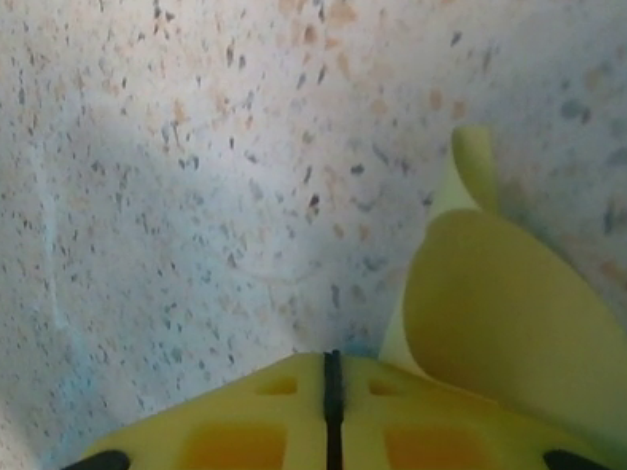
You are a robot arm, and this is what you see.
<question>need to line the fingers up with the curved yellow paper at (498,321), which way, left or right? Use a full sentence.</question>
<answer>Relative to my fingers, the curved yellow paper at (498,321) is on my right.</answer>
